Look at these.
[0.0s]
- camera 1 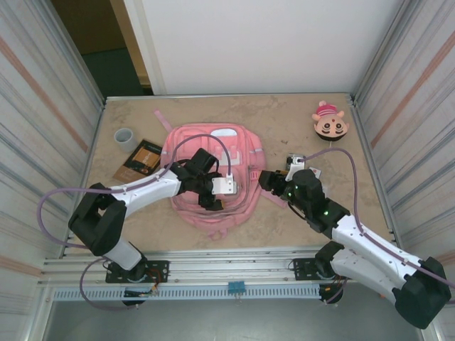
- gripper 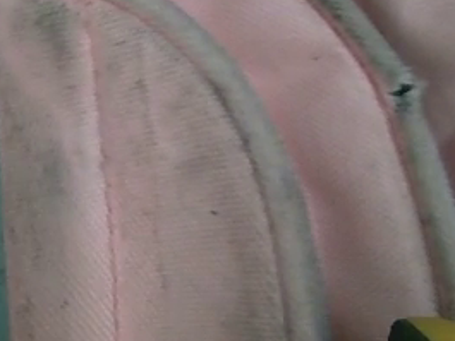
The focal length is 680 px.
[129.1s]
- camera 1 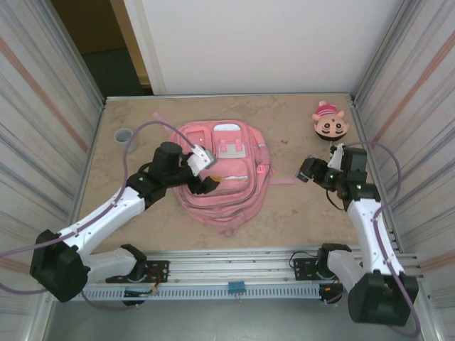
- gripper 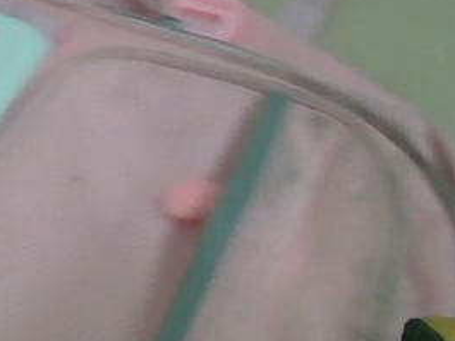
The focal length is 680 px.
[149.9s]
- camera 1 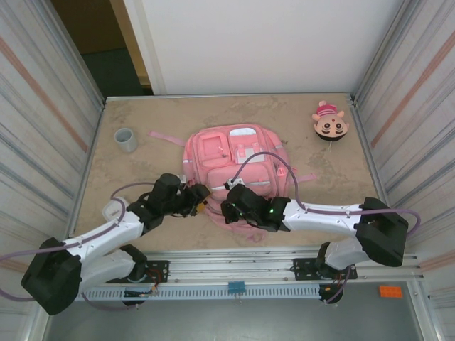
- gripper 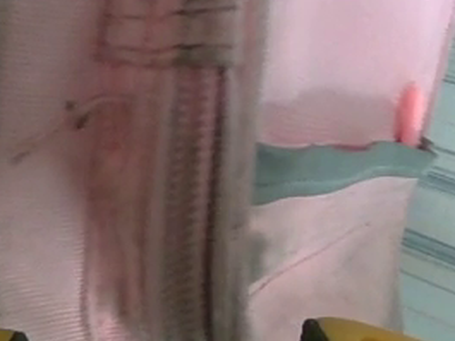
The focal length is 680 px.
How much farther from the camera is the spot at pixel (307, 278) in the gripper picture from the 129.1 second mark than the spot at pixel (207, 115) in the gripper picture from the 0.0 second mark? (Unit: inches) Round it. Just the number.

4

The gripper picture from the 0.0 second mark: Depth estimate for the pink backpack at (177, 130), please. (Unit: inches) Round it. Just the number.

4

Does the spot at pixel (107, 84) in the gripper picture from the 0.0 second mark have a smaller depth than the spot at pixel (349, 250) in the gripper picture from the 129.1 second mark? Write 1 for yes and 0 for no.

1

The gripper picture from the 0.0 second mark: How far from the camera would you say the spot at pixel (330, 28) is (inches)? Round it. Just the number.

4

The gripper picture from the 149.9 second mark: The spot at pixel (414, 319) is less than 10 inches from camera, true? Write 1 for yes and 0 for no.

0

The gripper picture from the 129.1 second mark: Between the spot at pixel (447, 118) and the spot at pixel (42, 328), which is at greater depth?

spot at pixel (447, 118)

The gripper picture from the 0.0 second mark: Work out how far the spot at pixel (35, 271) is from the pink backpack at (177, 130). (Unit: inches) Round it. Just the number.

1

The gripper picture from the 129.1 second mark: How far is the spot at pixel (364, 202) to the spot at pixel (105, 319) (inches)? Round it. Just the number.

4

